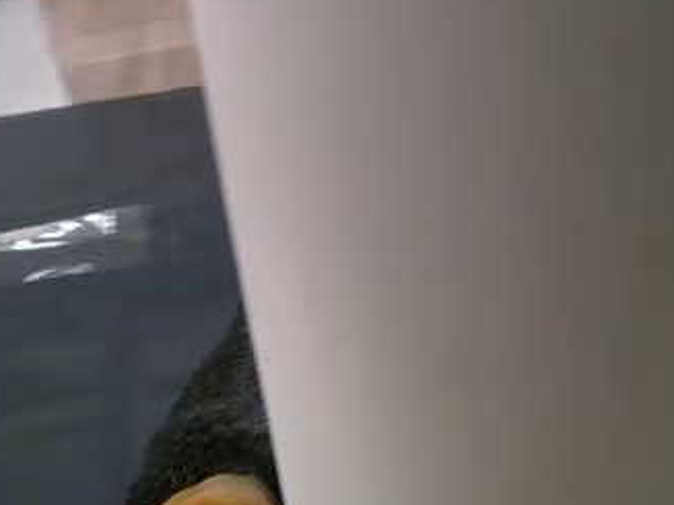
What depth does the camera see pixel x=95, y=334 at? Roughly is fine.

16 inches

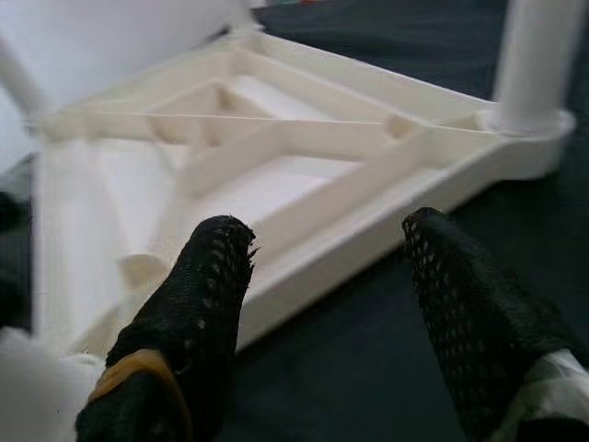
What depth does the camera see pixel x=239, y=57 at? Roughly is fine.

17 inches

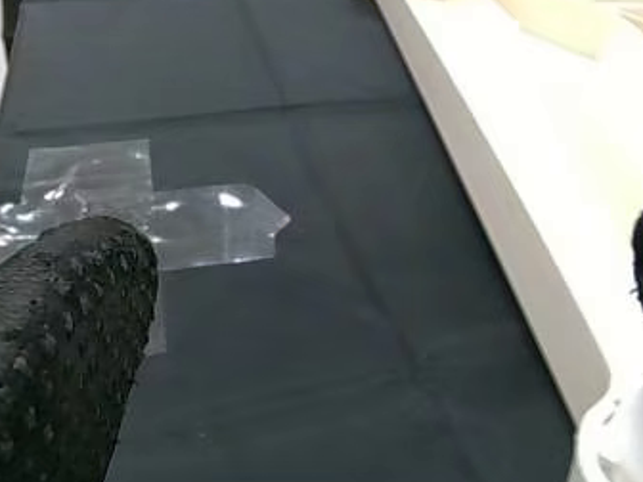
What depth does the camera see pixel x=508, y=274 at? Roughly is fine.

12 inches

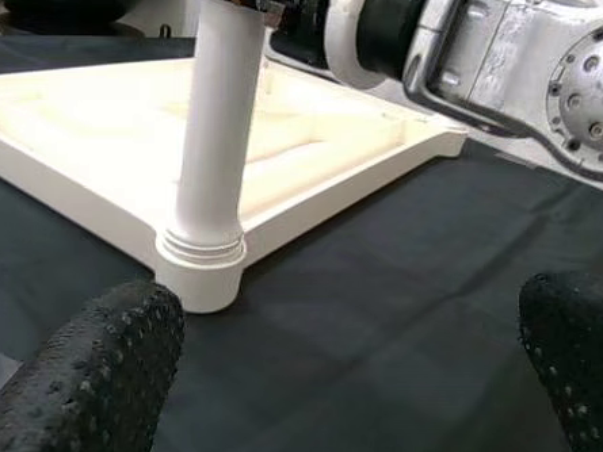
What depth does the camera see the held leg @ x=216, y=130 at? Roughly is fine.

11 inches

